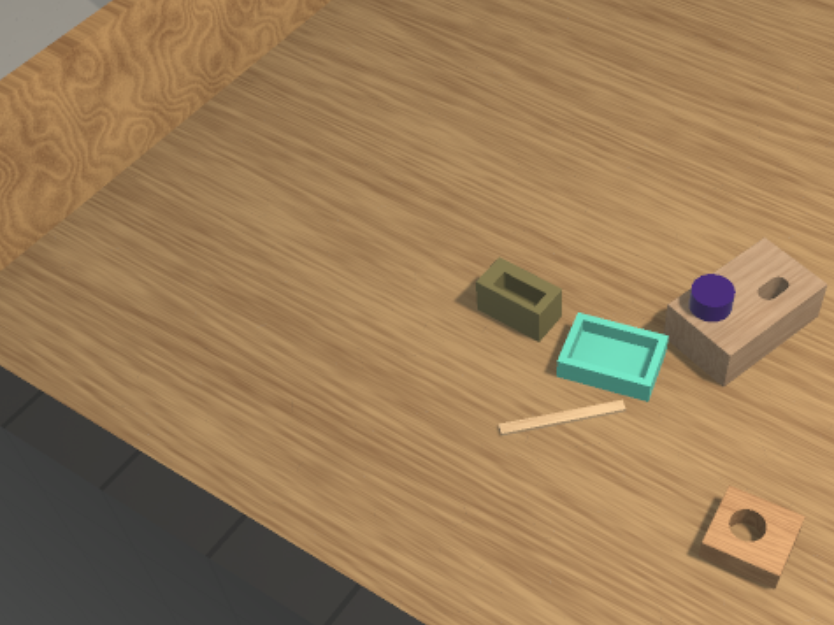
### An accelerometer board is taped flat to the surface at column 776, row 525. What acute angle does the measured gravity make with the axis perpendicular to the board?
about 0 degrees

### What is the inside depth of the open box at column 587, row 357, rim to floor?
about 0.6 inches

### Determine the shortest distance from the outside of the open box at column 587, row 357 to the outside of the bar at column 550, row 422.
about 0.3 inches

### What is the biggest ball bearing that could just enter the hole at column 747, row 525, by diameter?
about 1.1 inches

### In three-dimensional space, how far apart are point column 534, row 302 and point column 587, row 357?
about 2.7 inches

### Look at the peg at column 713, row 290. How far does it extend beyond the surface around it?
about 0.8 inches

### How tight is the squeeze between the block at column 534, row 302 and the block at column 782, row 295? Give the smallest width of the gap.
about 3.5 inches

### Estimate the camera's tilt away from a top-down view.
about 41 degrees

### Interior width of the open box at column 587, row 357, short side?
about 1.7 inches

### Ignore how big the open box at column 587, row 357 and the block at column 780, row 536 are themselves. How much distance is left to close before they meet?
about 4.2 inches

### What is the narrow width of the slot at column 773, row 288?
about 0.6 inches

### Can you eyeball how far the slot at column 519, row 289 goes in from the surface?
about 0.8 inches

